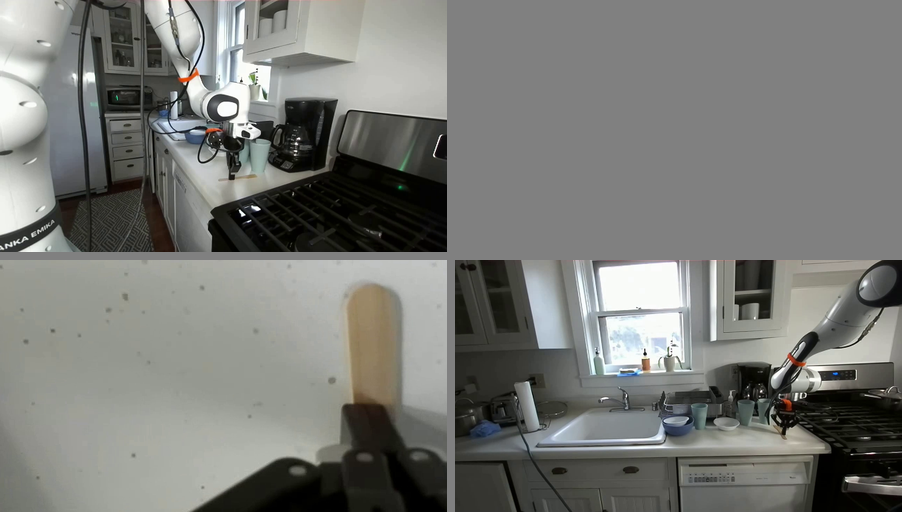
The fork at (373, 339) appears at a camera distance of fifteen centimetres.
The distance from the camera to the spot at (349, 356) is sixteen centimetres.
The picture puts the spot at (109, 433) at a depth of eighteen centimetres.
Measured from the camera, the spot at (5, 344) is seventeen centimetres away.
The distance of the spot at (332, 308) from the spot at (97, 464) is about ten centimetres.
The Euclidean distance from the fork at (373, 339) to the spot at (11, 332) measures twelve centimetres.
